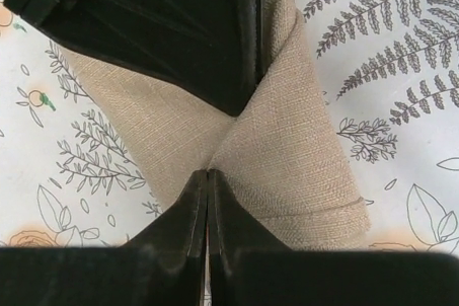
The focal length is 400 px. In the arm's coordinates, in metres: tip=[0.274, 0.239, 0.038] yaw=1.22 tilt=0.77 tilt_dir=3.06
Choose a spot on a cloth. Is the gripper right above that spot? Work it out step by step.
Cloth: at (278, 152)
Where the gripper would land: (223, 165)
Offset right in the picture ~ 0.026 m
Offset up in the picture ~ 0.012 m
Picture right, in the arm's axes = (cos(yaw), sin(yaw)) = (cos(1.22), sin(1.22)) = (0.344, 0.939)
Picture up, in the arm's axes = (-sin(yaw), cos(yaw)) = (-0.939, 0.344)
Move = offset right * picture right + offset up * picture up = 0.026 * (0.344, 0.939) + 0.012 * (-0.939, 0.344) = (-0.002, 0.029) m
New position = tip + move = (0.274, 0.239) + (-0.002, 0.029) = (0.272, 0.268) m
Distance to move = sqrt((-0.002)**2 + 0.029**2) = 0.029 m
Lined up (within 0.02 m)? 0.029 >= 0.02, so no
